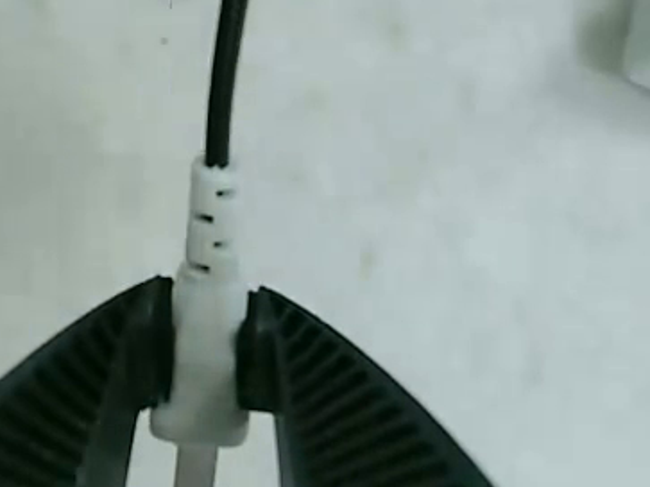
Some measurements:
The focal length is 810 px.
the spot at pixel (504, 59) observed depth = 23.8 centimetres
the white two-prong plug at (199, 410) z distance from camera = 13.0 centimetres
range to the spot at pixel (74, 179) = 22.1 centimetres
